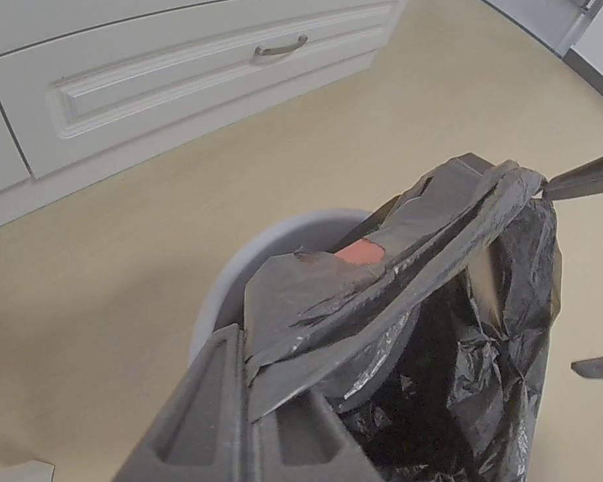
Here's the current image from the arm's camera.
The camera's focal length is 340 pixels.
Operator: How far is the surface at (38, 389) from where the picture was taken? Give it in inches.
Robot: I'd say 12.6 inches.
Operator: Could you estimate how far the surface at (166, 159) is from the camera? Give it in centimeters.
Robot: It's roughly 51.1 centimeters from the lens.
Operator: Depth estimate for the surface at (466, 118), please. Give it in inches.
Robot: Roughly 33.6 inches from the viewpoint.
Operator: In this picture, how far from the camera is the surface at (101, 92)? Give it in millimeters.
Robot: About 315 millimeters.
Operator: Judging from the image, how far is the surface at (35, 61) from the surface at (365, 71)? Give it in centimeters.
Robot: The distance is about 76.9 centimeters.
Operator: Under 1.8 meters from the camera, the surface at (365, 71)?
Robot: yes
